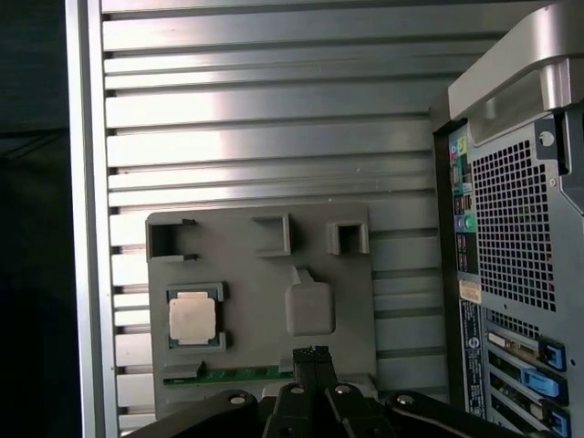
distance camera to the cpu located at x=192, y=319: 13.3 inches
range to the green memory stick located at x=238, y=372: 13.5 inches
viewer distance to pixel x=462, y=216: 13.1 inches
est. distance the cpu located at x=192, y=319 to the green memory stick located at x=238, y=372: 2.6 inches
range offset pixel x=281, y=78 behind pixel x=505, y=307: 3.7 inches
